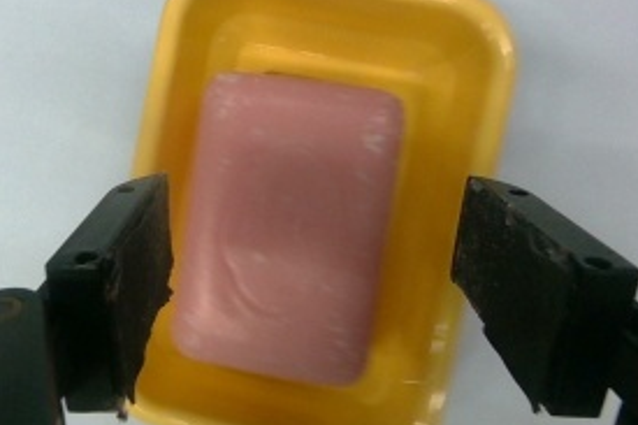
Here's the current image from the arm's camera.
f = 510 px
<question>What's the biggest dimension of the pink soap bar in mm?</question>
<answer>75</answer>
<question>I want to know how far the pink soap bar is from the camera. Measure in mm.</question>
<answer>125</answer>
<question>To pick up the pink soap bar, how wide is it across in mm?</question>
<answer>50</answer>
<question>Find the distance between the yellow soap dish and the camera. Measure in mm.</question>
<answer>141</answer>
